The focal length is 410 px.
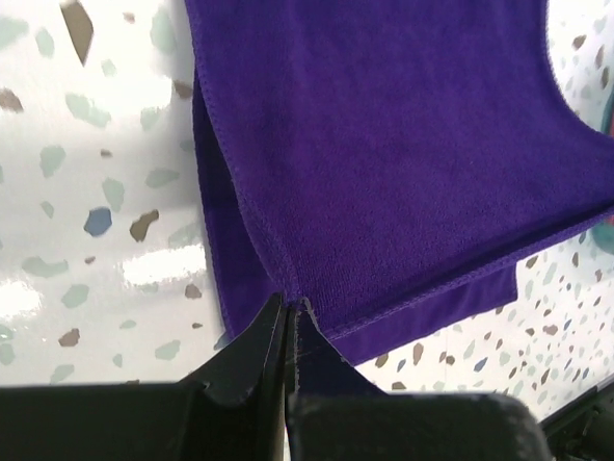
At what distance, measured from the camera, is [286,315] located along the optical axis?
0.385 feet

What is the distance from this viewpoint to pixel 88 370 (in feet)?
0.72

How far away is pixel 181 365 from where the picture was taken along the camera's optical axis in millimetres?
245

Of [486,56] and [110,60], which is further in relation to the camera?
[486,56]

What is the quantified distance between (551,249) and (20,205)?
1.468 feet

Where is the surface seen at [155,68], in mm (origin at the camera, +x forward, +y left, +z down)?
(207, 77, -83)

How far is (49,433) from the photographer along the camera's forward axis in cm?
3.1

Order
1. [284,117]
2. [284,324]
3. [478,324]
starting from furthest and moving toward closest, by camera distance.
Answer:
[478,324] → [284,117] → [284,324]

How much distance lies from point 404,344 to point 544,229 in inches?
5.84

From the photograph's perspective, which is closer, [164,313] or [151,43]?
[151,43]

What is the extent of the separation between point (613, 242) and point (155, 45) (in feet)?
1.57

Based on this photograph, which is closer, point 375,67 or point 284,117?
point 284,117

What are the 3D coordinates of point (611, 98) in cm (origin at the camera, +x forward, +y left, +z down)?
(41.1, -31.4, -13.6)

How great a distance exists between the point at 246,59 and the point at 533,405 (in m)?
0.48

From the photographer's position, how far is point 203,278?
24.1 cm

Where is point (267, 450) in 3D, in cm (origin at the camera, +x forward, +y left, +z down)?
(6.7, 0.7, 3.7)

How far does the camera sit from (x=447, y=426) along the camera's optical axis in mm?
31

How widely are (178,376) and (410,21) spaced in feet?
0.89

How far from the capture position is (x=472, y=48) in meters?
0.29

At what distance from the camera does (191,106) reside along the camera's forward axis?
219 millimetres

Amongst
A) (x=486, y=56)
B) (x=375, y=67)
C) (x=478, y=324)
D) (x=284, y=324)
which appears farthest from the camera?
(x=478, y=324)

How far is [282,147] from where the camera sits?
8.85 inches

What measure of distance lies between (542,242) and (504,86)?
12.6 centimetres
